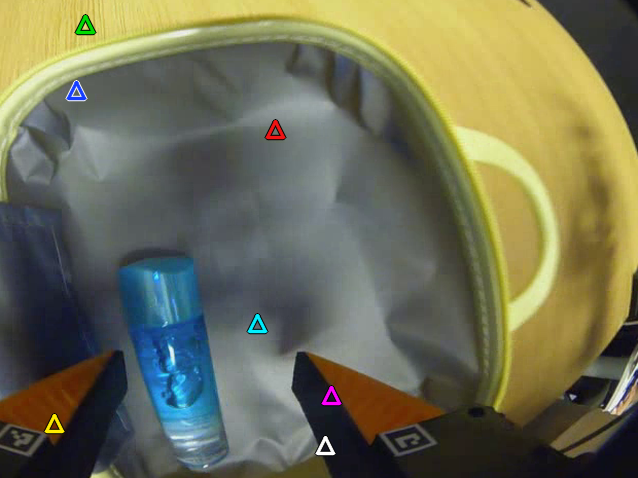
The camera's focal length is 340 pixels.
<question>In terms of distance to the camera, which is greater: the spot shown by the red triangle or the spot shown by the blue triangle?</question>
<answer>the spot shown by the red triangle</answer>
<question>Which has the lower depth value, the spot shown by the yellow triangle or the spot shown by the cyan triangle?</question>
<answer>the spot shown by the yellow triangle</answer>
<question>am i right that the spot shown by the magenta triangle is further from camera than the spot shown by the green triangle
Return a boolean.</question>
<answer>false</answer>
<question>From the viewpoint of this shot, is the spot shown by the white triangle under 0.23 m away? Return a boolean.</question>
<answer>true</answer>
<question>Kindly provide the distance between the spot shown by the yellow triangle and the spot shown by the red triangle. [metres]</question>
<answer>~0.203 m</answer>
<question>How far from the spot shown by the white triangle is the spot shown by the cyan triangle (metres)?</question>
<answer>~0.101 m</answer>
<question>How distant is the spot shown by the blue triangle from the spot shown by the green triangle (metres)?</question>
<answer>~0.162 m</answer>
